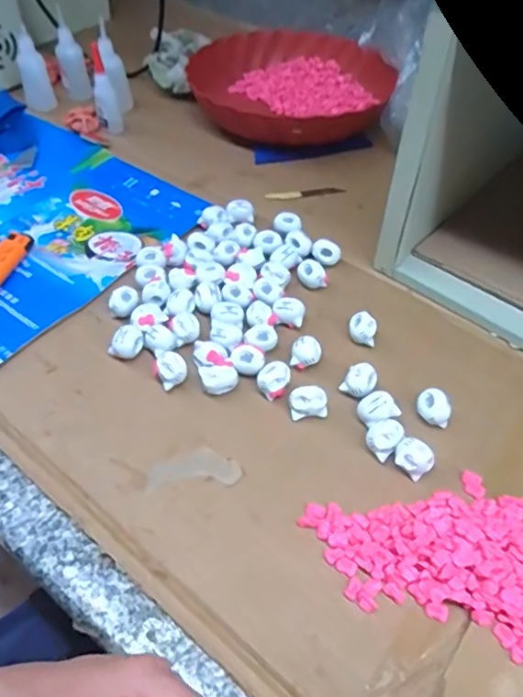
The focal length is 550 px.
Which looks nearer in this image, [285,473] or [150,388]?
[285,473]

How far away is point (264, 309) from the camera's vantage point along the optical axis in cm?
43.7

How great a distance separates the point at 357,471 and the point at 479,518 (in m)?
0.078

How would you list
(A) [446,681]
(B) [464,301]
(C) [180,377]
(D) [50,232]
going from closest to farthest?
(A) [446,681] → (C) [180,377] → (B) [464,301] → (D) [50,232]

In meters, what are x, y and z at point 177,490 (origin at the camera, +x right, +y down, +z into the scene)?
(-0.054, 0.092, 0.357)

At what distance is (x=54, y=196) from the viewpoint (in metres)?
0.547

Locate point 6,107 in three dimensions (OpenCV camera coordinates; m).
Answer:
(-0.282, -0.267, 0.610)

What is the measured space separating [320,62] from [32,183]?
1.322 ft

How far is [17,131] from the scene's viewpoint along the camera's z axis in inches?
23.79

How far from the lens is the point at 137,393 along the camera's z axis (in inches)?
15.94

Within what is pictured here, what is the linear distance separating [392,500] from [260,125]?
16.41 inches

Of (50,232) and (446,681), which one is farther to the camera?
(50,232)

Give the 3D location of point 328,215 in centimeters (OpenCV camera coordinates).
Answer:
(6.7, -13.4, 55.5)

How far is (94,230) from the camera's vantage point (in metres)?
0.517

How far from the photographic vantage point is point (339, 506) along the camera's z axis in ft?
1.137

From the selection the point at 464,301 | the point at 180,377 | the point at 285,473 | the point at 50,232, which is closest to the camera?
the point at 285,473

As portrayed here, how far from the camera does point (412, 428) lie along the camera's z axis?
1.259ft

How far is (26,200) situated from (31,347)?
0.652 feet

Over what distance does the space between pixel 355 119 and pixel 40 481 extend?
474 millimetres

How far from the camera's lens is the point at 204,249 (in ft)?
1.595

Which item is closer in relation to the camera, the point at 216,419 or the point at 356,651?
the point at 356,651

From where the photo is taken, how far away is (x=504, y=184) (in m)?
0.544

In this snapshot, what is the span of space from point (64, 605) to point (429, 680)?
8.08 inches
